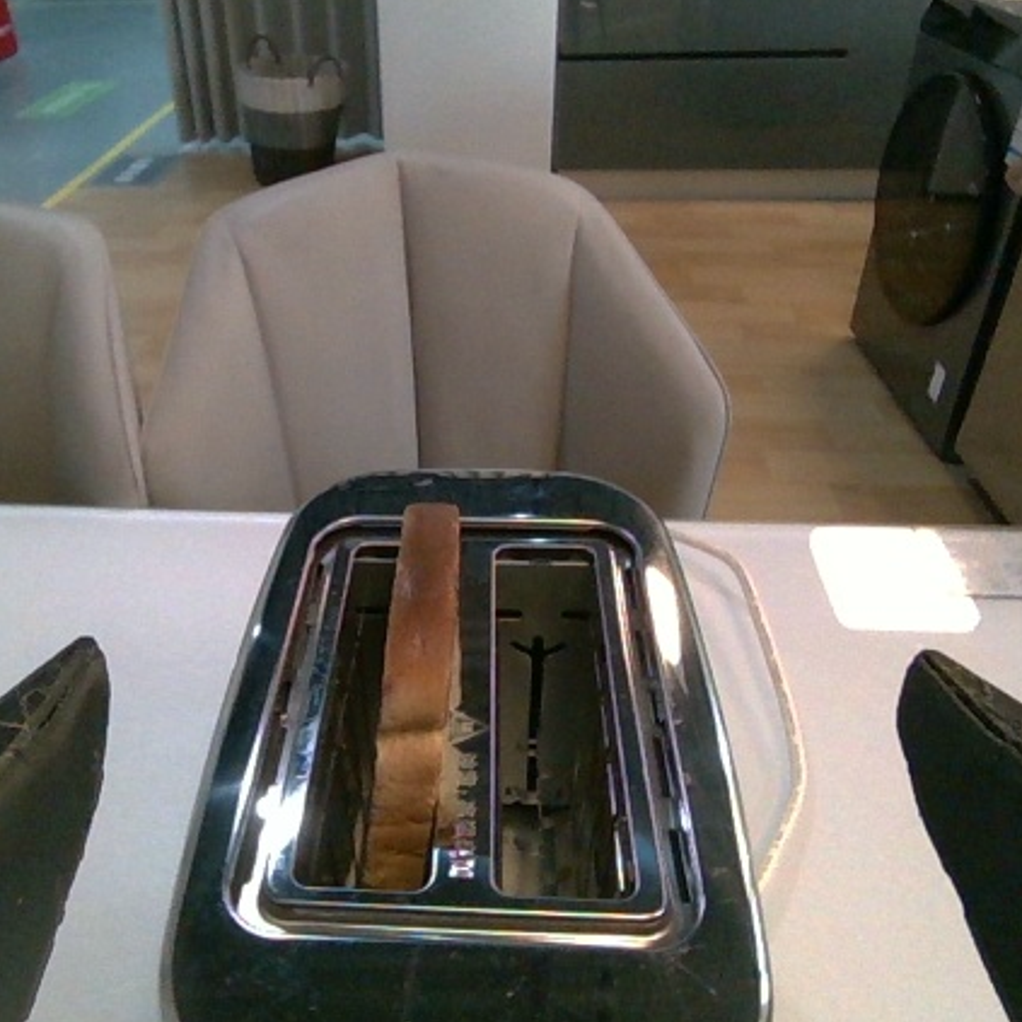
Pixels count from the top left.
**Question:** Measured side to side, is the bread larger than 9 millimetres?
**Answer:** Yep.

